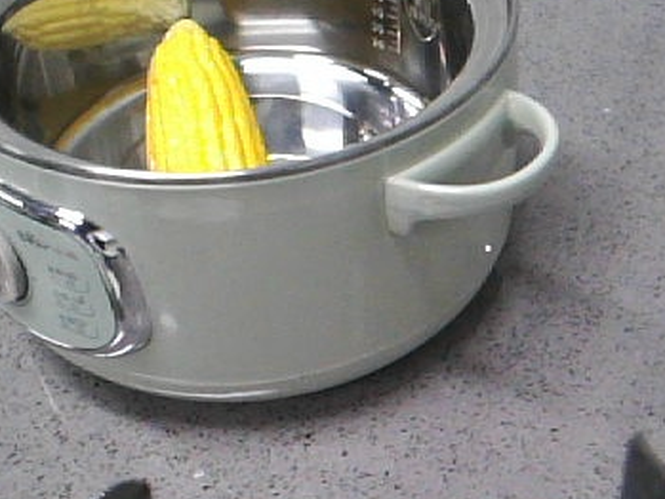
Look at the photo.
How much is the distance from pixel (155, 263) to pixel (372, 282)? (in centimetres) 8.0
Distance from camera to pixel (492, 311): does it exceed 20cm? Yes or no? Yes
From where this photo was taken, how far away is pixel (631, 199)? (in centimetres) 49.6
Pixel (580, 35) is how far from the camera? (in centimetres) 61.9
which of pixel (193, 96) and pixel (372, 282) does the camera see from farther away pixel (193, 96)
